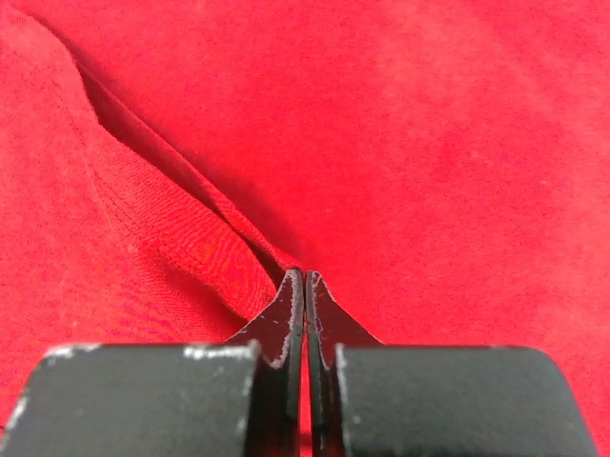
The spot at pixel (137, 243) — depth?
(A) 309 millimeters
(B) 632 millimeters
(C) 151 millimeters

(C)

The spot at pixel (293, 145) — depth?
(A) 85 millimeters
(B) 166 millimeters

(B)

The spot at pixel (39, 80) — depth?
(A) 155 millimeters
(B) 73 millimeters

(A)

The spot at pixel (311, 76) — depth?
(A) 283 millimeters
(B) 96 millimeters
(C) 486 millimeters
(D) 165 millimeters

(D)

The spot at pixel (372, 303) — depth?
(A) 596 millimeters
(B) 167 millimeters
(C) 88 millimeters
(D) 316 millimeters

(B)

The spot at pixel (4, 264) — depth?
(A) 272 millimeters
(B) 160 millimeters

(B)

